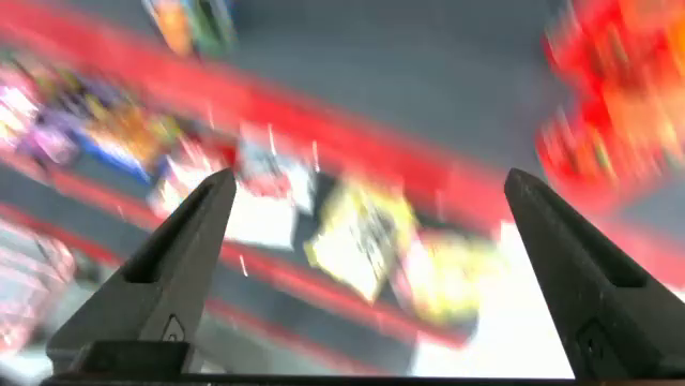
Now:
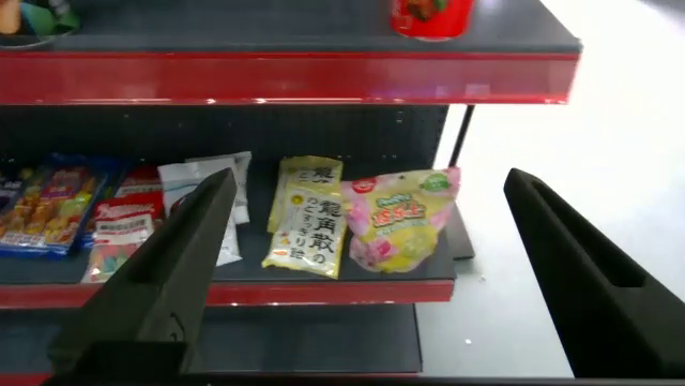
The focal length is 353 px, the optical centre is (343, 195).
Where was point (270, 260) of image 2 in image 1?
[317, 263]
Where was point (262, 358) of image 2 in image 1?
[274, 320]
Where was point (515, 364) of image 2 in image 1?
out of view
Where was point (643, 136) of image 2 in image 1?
out of view
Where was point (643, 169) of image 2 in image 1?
out of view
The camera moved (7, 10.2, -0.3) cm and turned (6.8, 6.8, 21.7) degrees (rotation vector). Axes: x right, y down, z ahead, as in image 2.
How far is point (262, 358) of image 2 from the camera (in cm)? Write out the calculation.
In image 1: (274, 320)
Lens distortion: small
Corrected for the turn = (274, 320) rotated by (-6.8, -6.8, -21.7) degrees = (289, 399)
Parallax in y = 399 - 358 = 41 px
Pixels from centre = 399 - 195 = 204 px
Depth = (focal length * move down - pixels from centre * move ahead) / parallax = (353 * 10.2 - 204 * (-0.3)) / 41 = (3600.6 - (-61.2)) / 41 = 3661.8 / 41 = 89.3 cm
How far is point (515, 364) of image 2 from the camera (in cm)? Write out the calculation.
In image 1: out of view, so can't triangulate
Depth ≈ 100.5 cm
